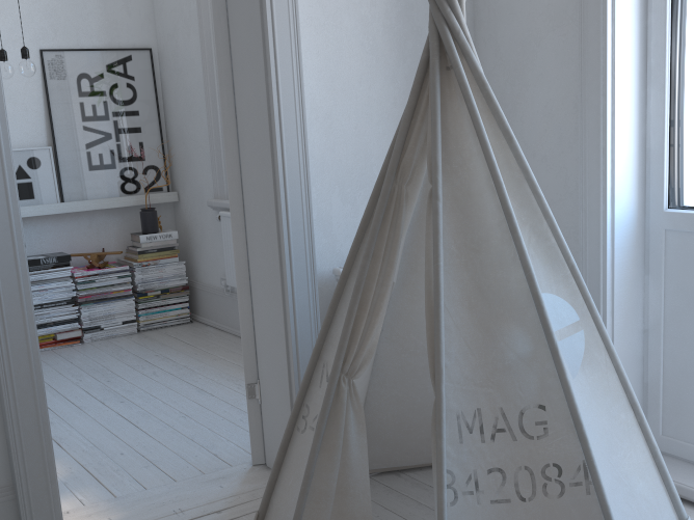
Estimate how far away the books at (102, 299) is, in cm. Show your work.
Edge pixels: (76, 300), (133, 294)
Real size ~ 32.1 cm
Size in pixels = sqrt((133 - 76)**2 + (300 - 294)**2) = 57 px
Focal length ~ 920 px
Distance from the camera = focal length * real size / size in pixels = 920 * 32.1 / 57 = 518.1 cm
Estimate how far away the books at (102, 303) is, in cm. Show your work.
Edge pixels: (79, 306), (134, 302)
Real size ~ 31.3 cm
Size in pixels = sqrt((134 - 79)**2 + (306 - 302)**2) = 55 px
Distance from the camera = focal length * real size / size in pixels = 920 * 31.3 / 55 = 523.6 cm
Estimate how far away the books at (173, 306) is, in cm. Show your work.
Edge pixels: (136, 308), (188, 303)
Real size ~ 31.0 cm
Size in pixels = sqrt((188 - 136)**2 + (308 - 303)**2) = 52 px
Distance from the camera = focal length * real size / size in pixels = 920 * 31.0 / 52 = 548.5 cm
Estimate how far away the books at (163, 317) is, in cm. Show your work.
Edge pixels: (138, 322), (190, 314)
Real size ~ 31.3 cm
Size in pixels = sqrt((190 - 138)**2 + (322 - 314)**2) = 53 px
Distance from the camera = focal length * real size / size in pixels = 920 * 31.3 / 53 = 543.3 cm
